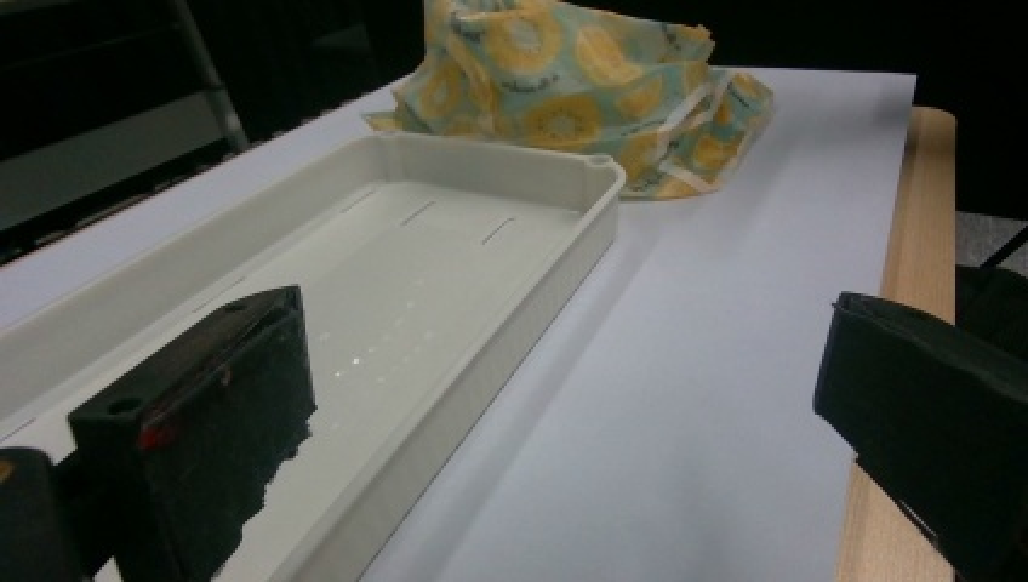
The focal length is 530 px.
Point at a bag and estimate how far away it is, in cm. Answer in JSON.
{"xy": [583, 73], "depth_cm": 31.3}
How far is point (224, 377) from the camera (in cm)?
6.8
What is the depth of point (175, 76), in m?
1.400
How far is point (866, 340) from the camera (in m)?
0.075
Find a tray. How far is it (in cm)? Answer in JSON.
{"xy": [534, 280], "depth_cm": 22.6}
